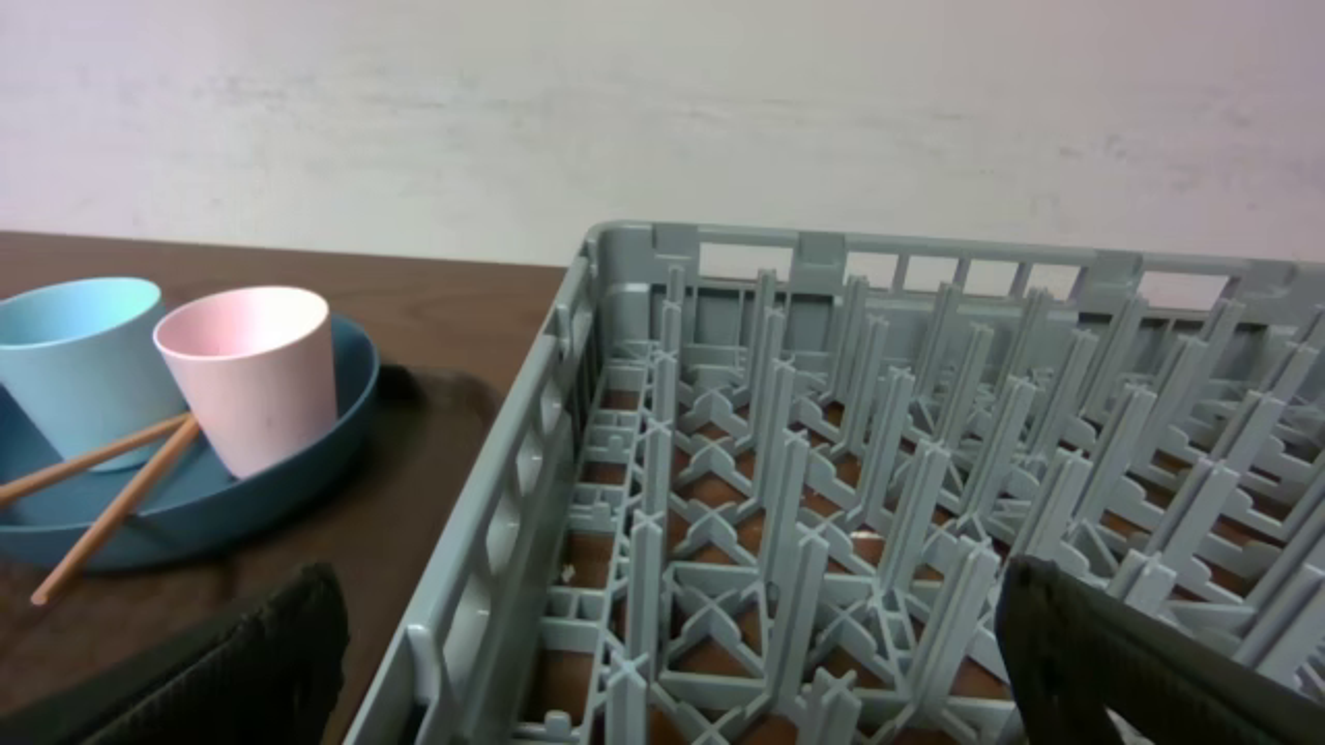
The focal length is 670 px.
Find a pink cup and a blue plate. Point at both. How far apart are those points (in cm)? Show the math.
Pink cup: pixel (278, 369), depth ≈ 30.1 cm
Blue plate: pixel (203, 508), depth ≈ 27.8 cm
Difference in the image plane ≈ 6.1 cm
Depth difference = 30.1 − 27.8 = 2.3 cm
Total distance = √(difference in the image plane² + depth difference²) = √(6.1² + 2.3²) = 6.5 cm
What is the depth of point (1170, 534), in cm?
30.5
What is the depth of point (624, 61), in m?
0.515
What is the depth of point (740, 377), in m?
0.431
